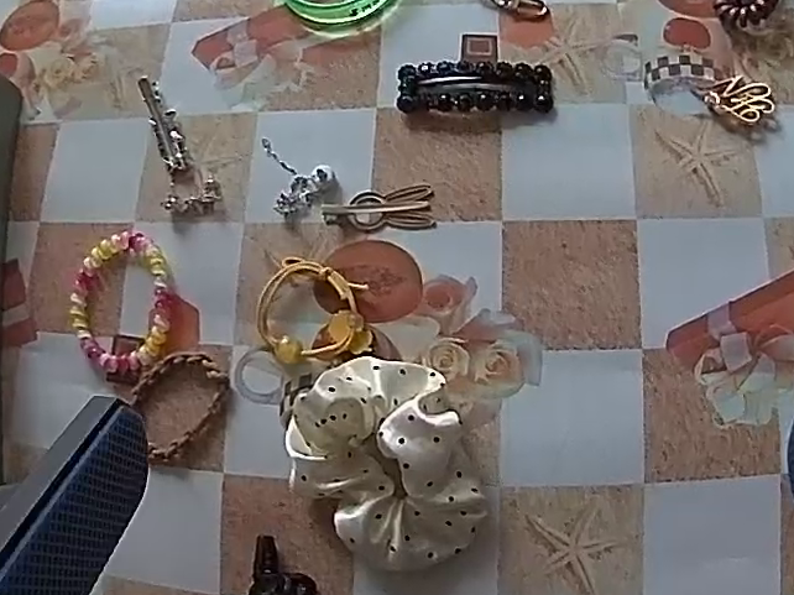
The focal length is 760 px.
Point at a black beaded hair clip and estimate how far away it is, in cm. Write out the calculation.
Pixel: (454, 84)
Edge pixels: (398, 87), (552, 86)
Size in the image = sqrt((552 - 398)^2 + (87 - 86)^2) = 154 px
Actual size ≈ 8.1 cm
Distance = focal length * actual size / size in the image = 760 * 8.1 / 154 = 40.0 cm
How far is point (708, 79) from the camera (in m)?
0.395
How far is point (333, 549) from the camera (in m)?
0.322
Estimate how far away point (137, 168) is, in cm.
40.1
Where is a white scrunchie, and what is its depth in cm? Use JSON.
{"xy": [371, 440], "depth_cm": 31.7}
